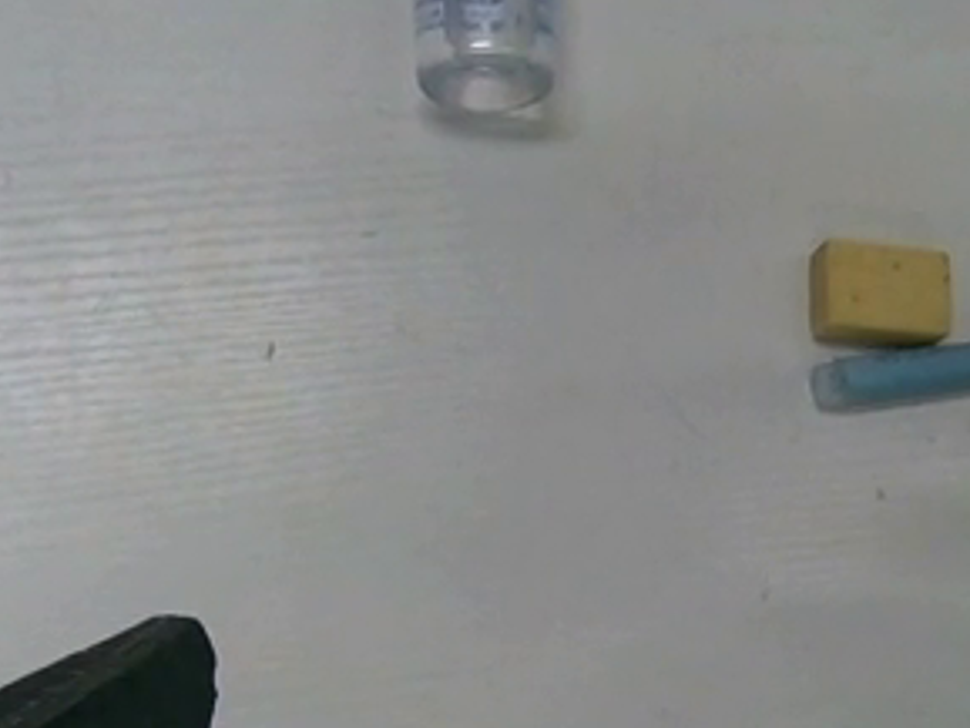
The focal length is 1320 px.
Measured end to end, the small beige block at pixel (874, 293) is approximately 35 millimetres.
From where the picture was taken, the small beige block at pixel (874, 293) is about 317 millimetres away.
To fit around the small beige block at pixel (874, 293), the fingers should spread 24 millimetres.
